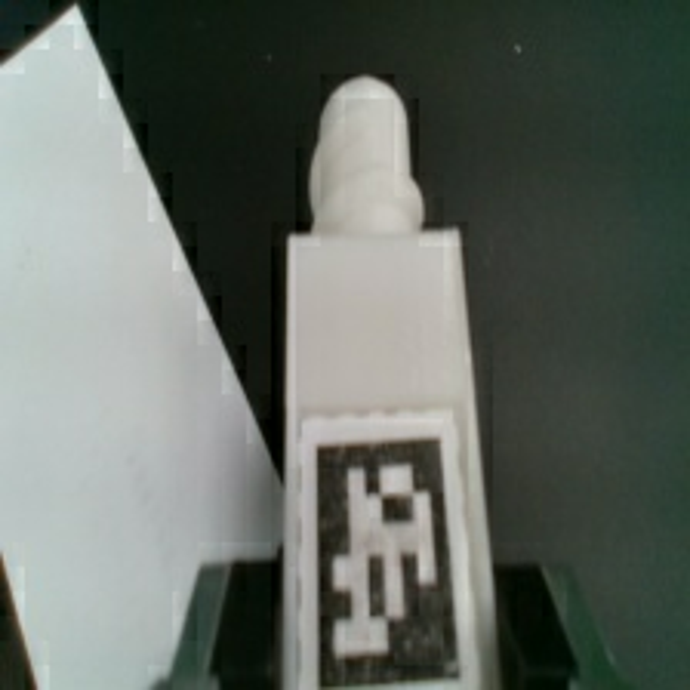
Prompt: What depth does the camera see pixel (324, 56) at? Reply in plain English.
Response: It's roughly 5.4 inches from the lens.

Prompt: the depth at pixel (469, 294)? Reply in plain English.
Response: That's 4.6 inches.

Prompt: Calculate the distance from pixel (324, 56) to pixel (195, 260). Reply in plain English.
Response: The distance is about 1.9 inches.

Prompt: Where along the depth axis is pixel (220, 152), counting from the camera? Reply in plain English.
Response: About 5.0 inches.

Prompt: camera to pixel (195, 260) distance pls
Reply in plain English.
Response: Looks like 4.6 inches.

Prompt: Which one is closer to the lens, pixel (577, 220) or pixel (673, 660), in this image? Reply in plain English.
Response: Pixel (673, 660) is nearer.

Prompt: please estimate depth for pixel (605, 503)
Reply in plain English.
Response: It's about 4.1 inches away.

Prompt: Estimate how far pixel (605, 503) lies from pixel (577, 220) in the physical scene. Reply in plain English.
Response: The distance is about 1.6 inches.

